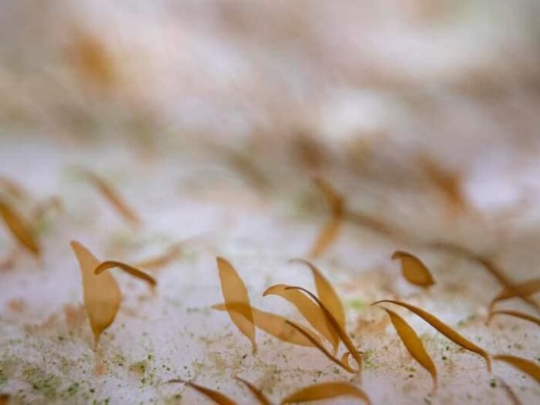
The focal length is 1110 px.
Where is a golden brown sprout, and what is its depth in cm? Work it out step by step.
Location: (442, 329)
Opposite edges: (382, 299), (490, 361)
Span in the image = √((490 - 382)² + (361 - 299)²) = 125 px
True span ≈ 1.1 cm
Distance = focal length · true span / span in the image = 1110 · 1.1 / 125 = 9.8 cm
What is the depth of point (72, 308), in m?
0.105
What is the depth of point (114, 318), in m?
0.102
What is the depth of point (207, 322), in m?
0.103
